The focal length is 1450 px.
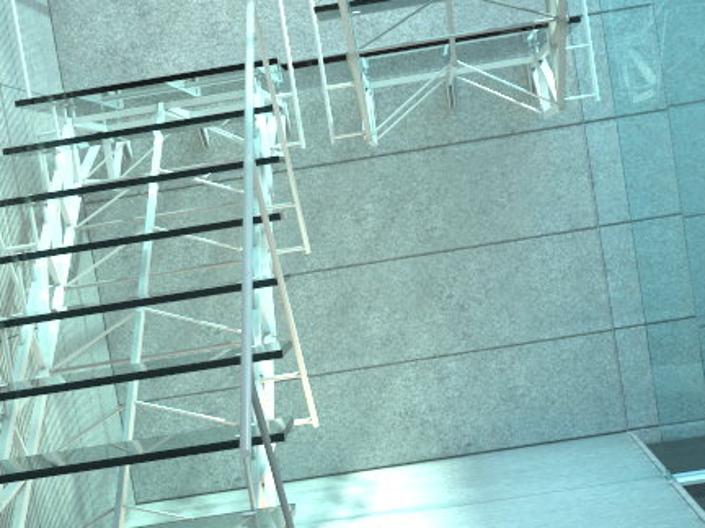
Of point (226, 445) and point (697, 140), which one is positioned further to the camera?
point (697, 140)

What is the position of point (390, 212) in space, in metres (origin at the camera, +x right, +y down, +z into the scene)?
(0.15, -0.20, 5.62)

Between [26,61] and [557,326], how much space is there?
222cm

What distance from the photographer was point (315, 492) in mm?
5391

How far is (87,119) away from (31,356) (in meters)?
0.79

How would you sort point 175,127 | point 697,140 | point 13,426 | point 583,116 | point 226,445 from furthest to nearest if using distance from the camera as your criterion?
point 583,116, point 175,127, point 13,426, point 697,140, point 226,445

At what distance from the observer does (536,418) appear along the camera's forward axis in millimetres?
5633

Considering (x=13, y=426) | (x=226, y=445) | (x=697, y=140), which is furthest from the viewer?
(x=13, y=426)

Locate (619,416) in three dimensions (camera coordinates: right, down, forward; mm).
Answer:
(1042, 596, 5615)

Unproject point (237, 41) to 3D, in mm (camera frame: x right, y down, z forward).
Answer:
(-442, -855, 5613)

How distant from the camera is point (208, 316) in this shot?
567 centimetres

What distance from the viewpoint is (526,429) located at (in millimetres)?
5637

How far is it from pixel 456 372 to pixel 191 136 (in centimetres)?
138

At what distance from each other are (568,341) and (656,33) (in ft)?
6.98

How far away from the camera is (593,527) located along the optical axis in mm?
4223

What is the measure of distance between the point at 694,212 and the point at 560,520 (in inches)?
49.1

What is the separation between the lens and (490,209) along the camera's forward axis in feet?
18.4

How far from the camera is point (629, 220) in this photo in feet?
15.3

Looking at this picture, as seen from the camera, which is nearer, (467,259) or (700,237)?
(700,237)

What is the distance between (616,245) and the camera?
509cm

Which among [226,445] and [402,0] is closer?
[226,445]

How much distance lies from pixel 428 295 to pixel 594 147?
88 cm

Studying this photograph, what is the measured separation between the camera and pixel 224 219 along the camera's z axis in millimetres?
5651
